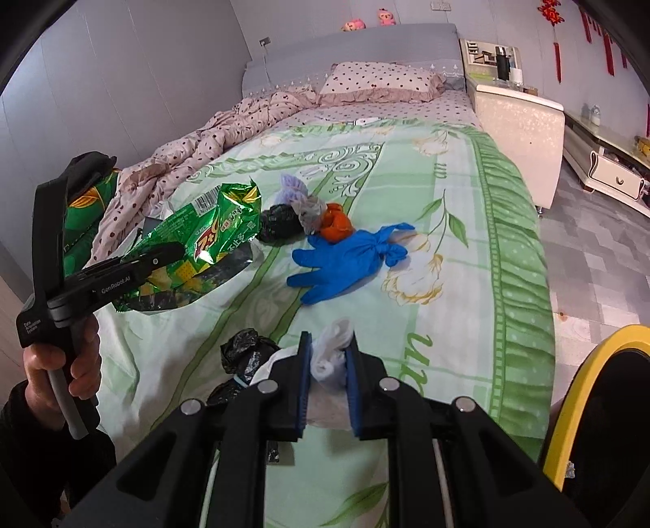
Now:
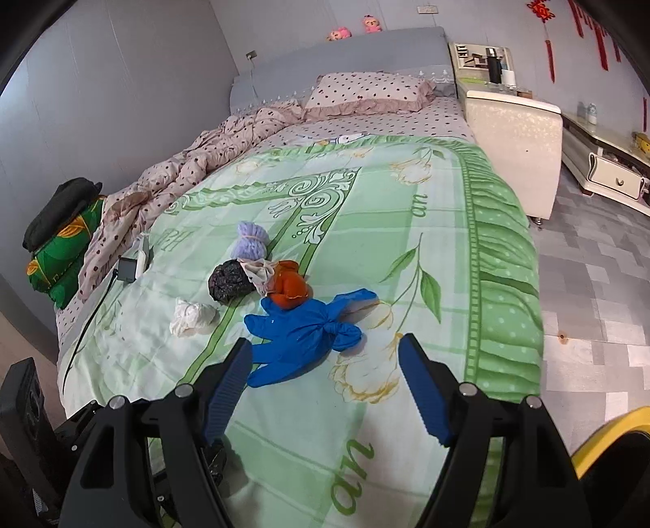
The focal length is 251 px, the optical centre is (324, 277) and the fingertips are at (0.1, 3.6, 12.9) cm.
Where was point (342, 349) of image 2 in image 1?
[393, 264]
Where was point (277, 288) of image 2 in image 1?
[325, 225]
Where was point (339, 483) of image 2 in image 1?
[406, 372]
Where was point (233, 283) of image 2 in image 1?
[282, 222]
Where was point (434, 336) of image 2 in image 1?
[465, 256]
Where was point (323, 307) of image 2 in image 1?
[372, 235]
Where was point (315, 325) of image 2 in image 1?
[368, 245]
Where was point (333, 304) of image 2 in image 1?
[381, 232]
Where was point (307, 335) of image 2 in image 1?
[362, 253]
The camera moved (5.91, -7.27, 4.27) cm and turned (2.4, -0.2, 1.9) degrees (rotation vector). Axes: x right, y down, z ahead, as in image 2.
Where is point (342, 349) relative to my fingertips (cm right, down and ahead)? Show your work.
Match in image 1: (393, 264)
Lens distortion: small
With the camera's turn undone = (393, 264) rotated by (-2.4, 0.2, -1.9) degrees = (394, 272)
Shift in y = 272 - 349 = -77 px
Pixels from centre = 272 - 277 = -5 px
Depth = (focal length * move down - pixels from centre * move ahead) / shift = (251 * (-7.27) - (-5) * 4.27) / (-77) = (-1824.77 - (-21.35)) / (-77) = -1803.42 / (-77) = 23.4 cm
Right of the camera: about 1.7 cm
Down from the camera: about 7.0 cm
From the fingertips = (right, down, depth) - fingertips = (1.7, 7.0, 23.4) - (0.1, 3.6, 12.9) = (1.6, 3.4, 10.5) cm
Would closing now pinch that exact spot? no
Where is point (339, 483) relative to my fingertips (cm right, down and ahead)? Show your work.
Match in image 1: (406, 372)
Lens distortion: too large to triangulate
Estimated depth: about 14.3 cm
Right of the camera: about 1.2 cm
Down from the camera: about 15.8 cm
From the fingertips = (right, down, depth) - fingertips = (1.2, 15.8, 14.3) - (0.1, 3.6, 12.9) = (1.1, 12.2, 1.4) cm
Would closing now pinch that exact spot? no
